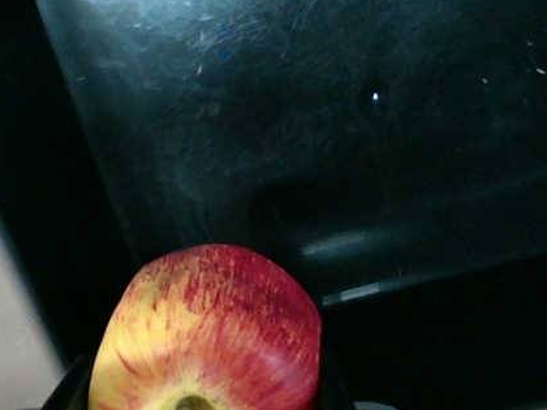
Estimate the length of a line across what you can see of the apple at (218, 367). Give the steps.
Physical size ≈ 5.7 cm
Opposite edges: (94, 367), (318, 367)
Size in the image = 318 − 94 = 224 px
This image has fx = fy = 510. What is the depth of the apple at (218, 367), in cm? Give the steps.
Depth = focal length × physical size ÷ size in the image = 510 × 5.7 ÷ 224 = 13.0 cm
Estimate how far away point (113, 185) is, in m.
0.268
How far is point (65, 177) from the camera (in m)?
0.227
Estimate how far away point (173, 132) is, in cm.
25.9
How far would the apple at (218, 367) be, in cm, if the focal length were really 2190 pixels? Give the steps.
Depth = focal length × physical size ÷ size in the image = 2190 × 5.7 ÷ 224 = 55.7 cm
